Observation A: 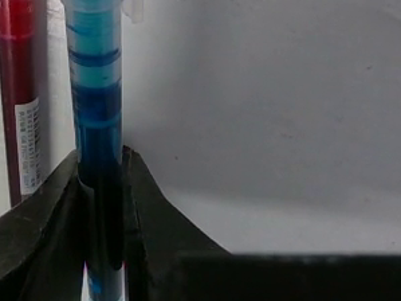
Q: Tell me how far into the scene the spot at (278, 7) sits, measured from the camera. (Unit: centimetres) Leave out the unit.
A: 12.3
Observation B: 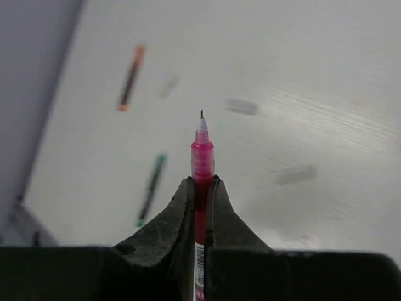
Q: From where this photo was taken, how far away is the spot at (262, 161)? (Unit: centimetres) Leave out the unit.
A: 40.0
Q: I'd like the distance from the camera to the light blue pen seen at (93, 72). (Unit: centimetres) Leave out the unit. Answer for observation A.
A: 9.6
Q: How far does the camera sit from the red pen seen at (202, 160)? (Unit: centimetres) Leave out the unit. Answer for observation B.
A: 13.7
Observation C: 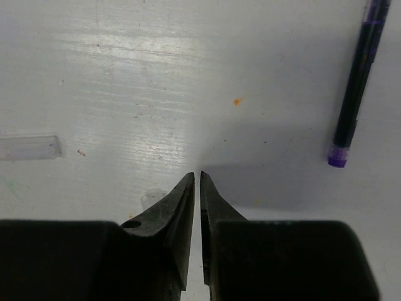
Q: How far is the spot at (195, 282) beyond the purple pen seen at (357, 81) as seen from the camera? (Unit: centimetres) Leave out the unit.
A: 6.2
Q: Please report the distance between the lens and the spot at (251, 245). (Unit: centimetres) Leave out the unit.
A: 3.3
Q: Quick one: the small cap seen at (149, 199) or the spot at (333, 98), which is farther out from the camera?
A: small cap seen at (149, 199)
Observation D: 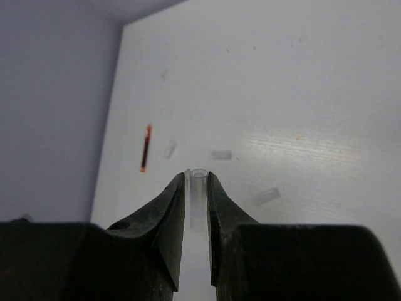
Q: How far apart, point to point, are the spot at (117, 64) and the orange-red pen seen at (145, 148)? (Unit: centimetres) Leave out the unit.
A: 35.9
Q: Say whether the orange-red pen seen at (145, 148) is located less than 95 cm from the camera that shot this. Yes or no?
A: yes
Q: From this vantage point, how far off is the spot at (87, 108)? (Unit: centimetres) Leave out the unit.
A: 73.9
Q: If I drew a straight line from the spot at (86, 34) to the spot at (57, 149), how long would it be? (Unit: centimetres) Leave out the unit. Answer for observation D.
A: 34.5
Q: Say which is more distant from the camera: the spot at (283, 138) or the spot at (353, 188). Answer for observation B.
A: spot at (283, 138)
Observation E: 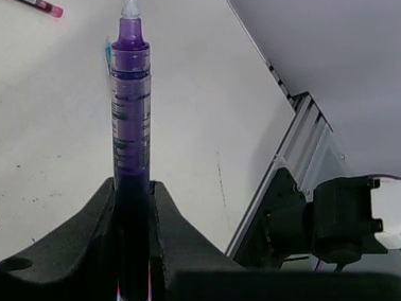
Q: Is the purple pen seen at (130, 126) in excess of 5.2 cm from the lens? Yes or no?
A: yes
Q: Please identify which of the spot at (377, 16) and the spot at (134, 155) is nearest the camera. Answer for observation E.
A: spot at (134, 155)
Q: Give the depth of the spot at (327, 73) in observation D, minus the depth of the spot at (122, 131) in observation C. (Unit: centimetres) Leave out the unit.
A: 18.7
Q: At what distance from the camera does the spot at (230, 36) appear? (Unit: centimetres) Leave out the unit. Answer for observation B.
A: 45.1
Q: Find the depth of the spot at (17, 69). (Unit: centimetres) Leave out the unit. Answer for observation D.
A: 60.4
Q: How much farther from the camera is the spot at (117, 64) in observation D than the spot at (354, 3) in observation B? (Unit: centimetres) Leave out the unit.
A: 44.1
